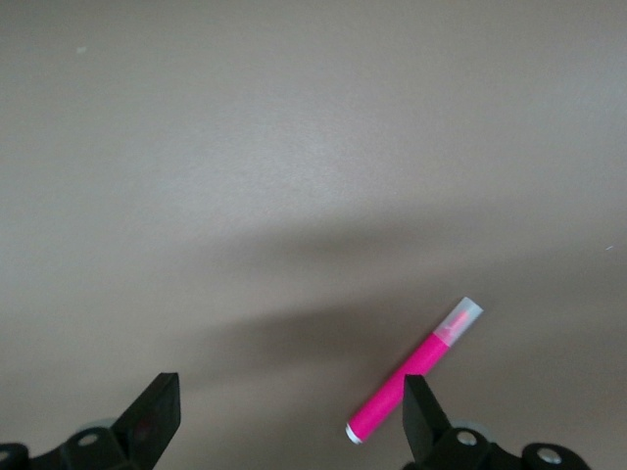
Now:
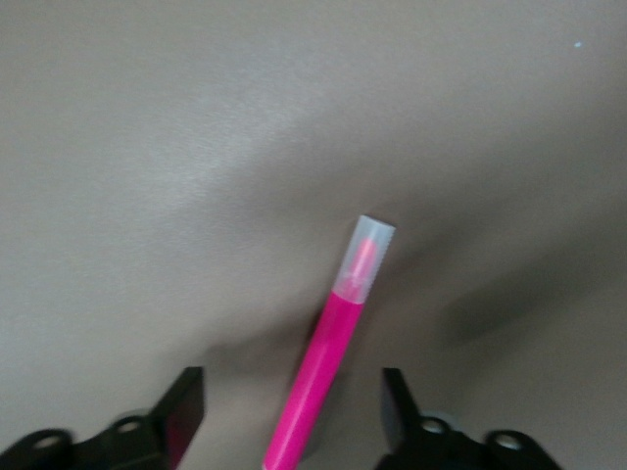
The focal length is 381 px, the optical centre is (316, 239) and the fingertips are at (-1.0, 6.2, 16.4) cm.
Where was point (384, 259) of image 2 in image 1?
[471, 326]
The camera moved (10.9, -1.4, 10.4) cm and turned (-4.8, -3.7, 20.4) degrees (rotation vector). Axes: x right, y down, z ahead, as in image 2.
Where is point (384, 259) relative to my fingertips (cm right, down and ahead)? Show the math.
In image 1: (471, 326)
Lens distortion: small
Corrected for the turn = (471, 326) rotated by (4.8, 3.7, -20.4) degrees = (514, 231)
Disparity in x = 514 - 384 = 130 px
Pixels from centre = 514 - 316 = 198 px
Depth = (focal length * move right - pixels from centre * move ahead) / disparity = (381 * 10.9 - 198 * 10.4) / 130 = (4152.9 - 2059.2) / 130 = 2093.7 / 130 = 16.1 cm
Right of the camera = (x - centre x) * depth / focal length = (384 - 316) * 16.1 / 381 = 2.9 cm
Down from the camera = (y - centre y) * depth / focal length = (259 - 239) * 16.1 / 381 = 0.8 cm
Offset = (right, down, depth) - fingertips = (2.9, 0.8, 16.1) - (-1.0, 6.2, 16.4) = (3.9, -5.4, -0.3) cm
Between the fingers? no
